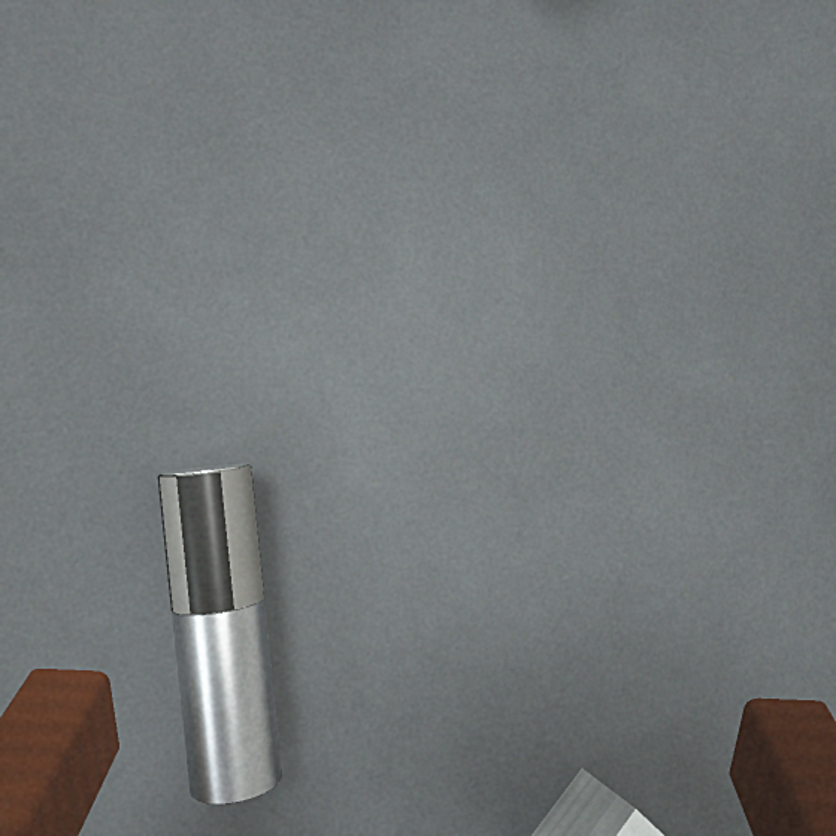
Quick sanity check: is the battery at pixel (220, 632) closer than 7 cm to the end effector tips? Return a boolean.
True

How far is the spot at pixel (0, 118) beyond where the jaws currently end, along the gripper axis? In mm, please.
64 mm ahead.

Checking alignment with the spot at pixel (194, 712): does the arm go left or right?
Left!

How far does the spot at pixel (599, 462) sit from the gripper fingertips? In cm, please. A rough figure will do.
8 cm.

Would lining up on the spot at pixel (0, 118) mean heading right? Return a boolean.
False

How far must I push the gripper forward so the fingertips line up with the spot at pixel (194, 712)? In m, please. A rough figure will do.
I'd say 0.03 m.

